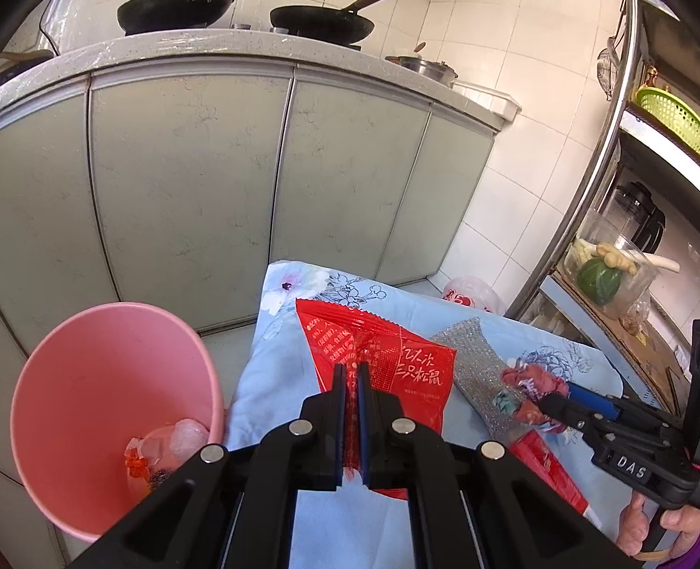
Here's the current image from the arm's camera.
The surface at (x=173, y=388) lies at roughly 11.0 inches from the camera.
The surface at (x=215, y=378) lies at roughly 7.5 inches from the camera.
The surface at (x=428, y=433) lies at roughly 2.9 inches from the camera.
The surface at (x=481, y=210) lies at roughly 39.2 inches from the camera.
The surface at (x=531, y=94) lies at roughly 26.7 inches from the camera.
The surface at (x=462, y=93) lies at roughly 31.9 inches from the camera.
